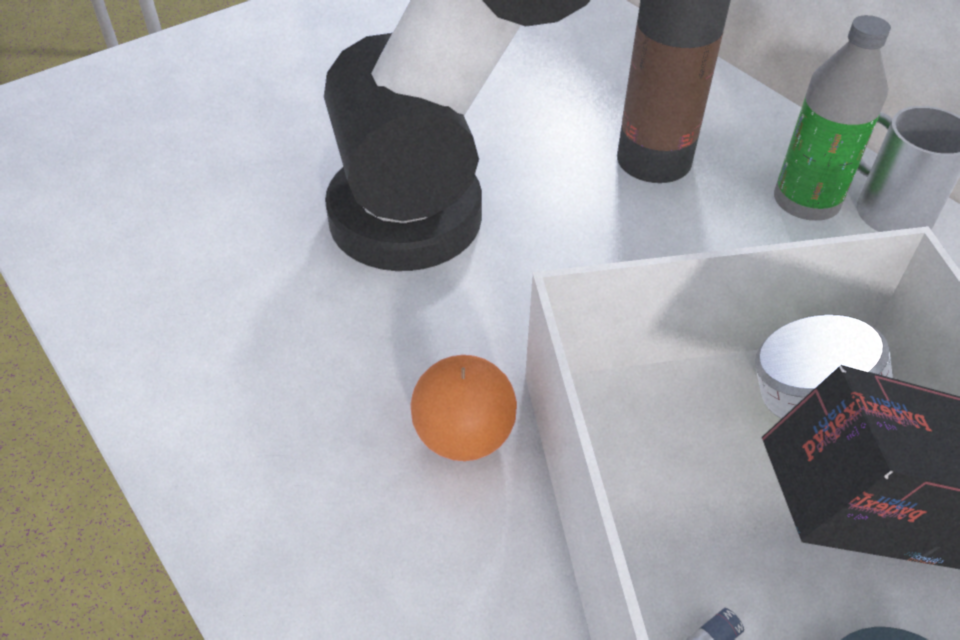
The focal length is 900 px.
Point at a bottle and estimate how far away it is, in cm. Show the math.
Pixel: (835, 124)
Endpoints: (796, 216), (877, 17)
Apparent size = √((877 - 796)² + (216 - 17)²) = 215 px
Physical size ≈ 18.8 cm
Depth = focal length × physical size / apparent size = 900 × 18.8 / 215 = 78.7 cm
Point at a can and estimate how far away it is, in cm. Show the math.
Pixel: (815, 357)
Endpoints: (758, 380), (882, 335)
Apparent size = √((882 - 758)² + (380 - 335)²) = 132 px
Physical size ≈ 8.5 cm
Depth = focal length × physical size / apparent size = 900 × 8.5 / 132 = 58.0 cm
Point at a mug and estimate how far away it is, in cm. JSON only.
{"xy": [910, 170], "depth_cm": 78.0}
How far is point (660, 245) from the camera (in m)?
0.82
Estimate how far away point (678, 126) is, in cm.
83.0
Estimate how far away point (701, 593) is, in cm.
60.0
